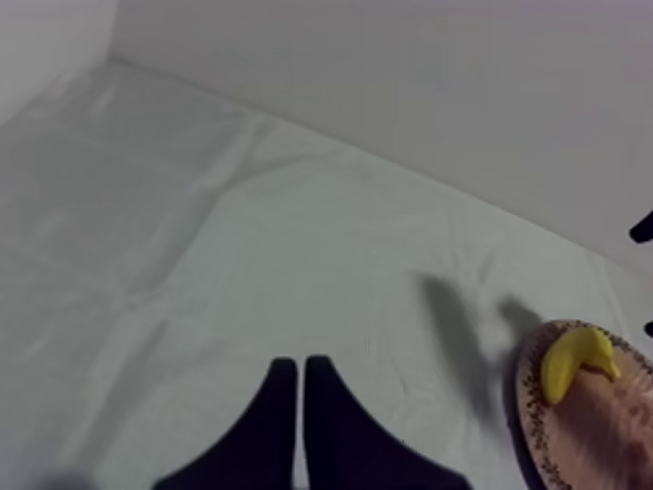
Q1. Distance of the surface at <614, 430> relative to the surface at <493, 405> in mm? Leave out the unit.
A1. 133

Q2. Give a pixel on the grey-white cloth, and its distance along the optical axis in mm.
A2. <112, 222>, 412 millimetres

